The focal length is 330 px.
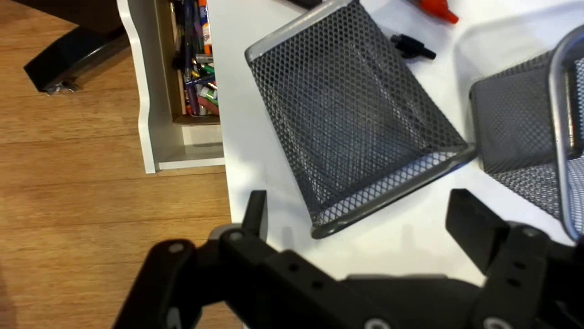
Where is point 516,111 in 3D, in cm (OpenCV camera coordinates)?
(14.9, -3.7, 22.5)

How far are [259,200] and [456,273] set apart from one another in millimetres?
214

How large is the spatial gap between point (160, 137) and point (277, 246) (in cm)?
40.4

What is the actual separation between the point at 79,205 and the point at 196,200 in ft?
1.330

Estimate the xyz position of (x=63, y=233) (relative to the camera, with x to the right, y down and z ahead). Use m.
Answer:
(-0.800, 0.231, 1.158)

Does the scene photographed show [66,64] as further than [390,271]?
Yes

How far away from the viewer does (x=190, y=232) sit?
113.6 cm

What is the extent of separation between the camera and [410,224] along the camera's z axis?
27.2cm

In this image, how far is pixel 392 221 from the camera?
0.272m

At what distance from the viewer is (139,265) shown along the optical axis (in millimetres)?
1161

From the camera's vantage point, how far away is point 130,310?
83 mm

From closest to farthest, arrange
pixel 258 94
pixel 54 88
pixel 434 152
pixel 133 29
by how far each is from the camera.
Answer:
pixel 434 152 → pixel 258 94 → pixel 133 29 → pixel 54 88

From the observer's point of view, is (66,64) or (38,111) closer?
(66,64)

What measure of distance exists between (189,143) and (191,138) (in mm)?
11

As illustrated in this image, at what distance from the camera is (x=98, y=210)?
44.86 inches

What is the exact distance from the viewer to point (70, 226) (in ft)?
3.781

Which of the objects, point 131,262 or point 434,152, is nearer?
point 434,152

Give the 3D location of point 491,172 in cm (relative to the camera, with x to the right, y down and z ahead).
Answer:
(14.9, 0.4, 25.4)

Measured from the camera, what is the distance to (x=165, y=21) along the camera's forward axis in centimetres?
58.8

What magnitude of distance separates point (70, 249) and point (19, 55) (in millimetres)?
654

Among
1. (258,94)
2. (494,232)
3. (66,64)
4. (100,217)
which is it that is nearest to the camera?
(494,232)

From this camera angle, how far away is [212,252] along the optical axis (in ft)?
0.376

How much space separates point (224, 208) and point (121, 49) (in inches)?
22.77
